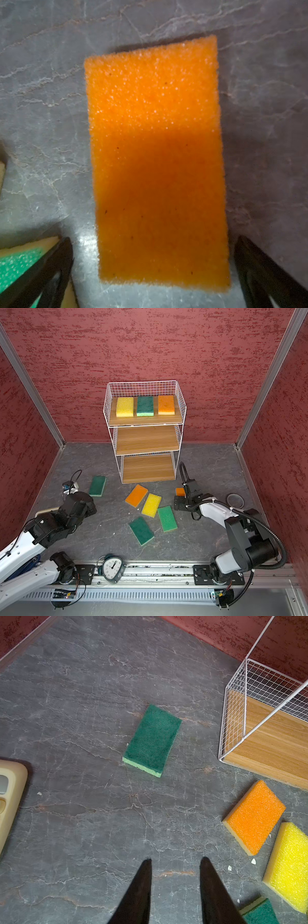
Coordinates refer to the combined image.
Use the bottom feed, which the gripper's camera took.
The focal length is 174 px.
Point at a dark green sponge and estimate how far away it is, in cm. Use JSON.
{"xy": [151, 739], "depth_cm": 30.2}
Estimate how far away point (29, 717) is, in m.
0.278
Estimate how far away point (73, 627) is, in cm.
37.0
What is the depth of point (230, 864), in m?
0.285
